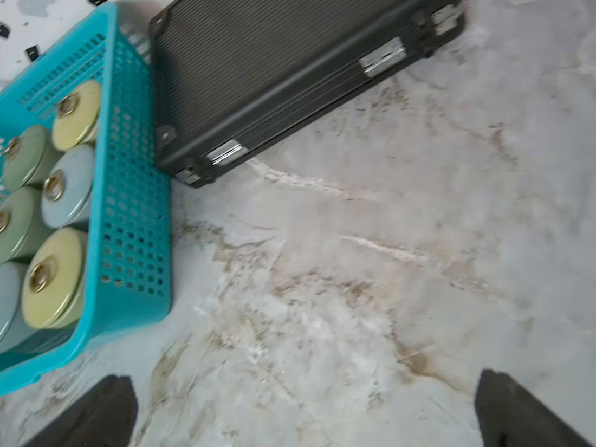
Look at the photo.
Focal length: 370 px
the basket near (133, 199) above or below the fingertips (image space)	above
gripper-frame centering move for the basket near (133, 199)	left 16.5 cm; down 7.6 cm
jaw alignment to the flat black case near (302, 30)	left 0.7 cm; up 5.9 cm
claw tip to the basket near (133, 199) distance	29.7 cm
